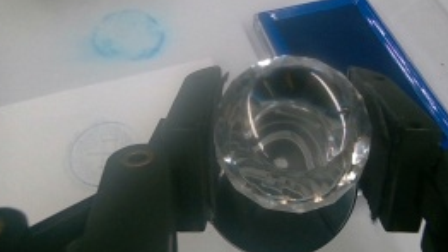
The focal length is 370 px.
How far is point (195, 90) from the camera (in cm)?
9.3
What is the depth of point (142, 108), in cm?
22.7
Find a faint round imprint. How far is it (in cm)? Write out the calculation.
Position in the image: (105, 138)
Edges: (76, 173), (119, 123)
Apparent size = sqrt((119 - 76)**2 + (173 - 123)**2) = 66 px
Real size ~ 3.6 cm
Depth = focal length * real size / apparent size = 370 * 3.6 / 66 = 20.2 cm
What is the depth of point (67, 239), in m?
0.06
